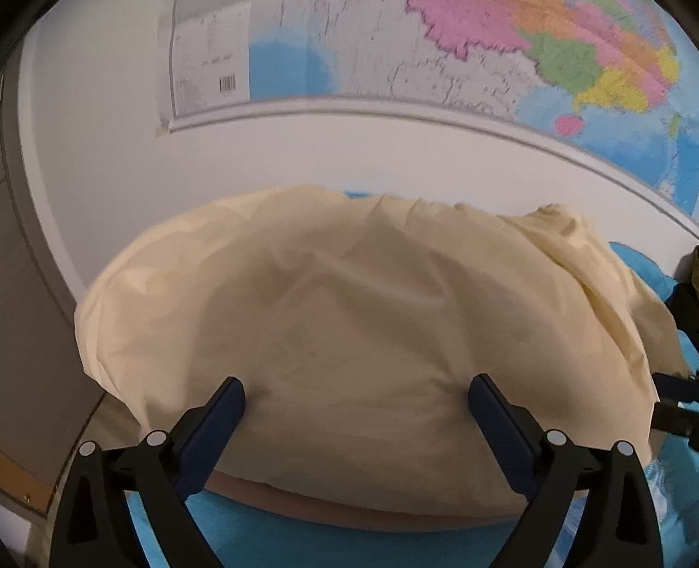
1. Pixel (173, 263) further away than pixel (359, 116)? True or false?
False.
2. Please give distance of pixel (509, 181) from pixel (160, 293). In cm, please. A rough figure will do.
34
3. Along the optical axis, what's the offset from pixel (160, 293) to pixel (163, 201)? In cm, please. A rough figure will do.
26
